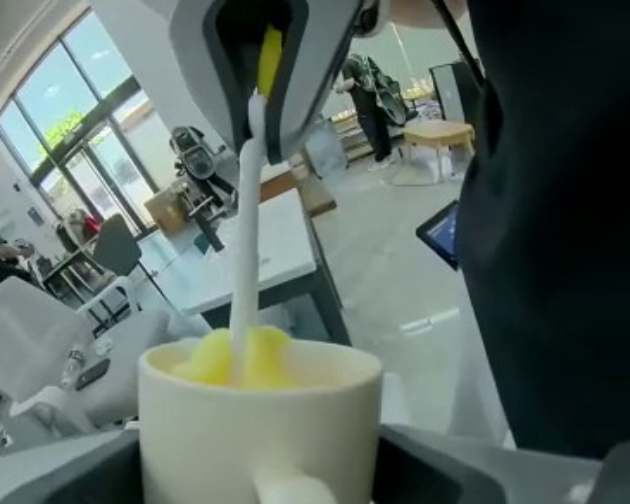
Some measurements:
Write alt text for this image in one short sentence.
A gripper holding a white stick over a cream mug in a bright workspace.

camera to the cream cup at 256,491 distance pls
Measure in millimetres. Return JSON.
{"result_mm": 53}

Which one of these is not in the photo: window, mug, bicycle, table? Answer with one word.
Bicycle

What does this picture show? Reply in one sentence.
A gripper holds a white stick that reaches down into a cream mug with soft yellow material in it, in a bright room with tables, chairs and large windows.

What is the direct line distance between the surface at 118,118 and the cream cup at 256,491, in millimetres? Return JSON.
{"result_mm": 5379}

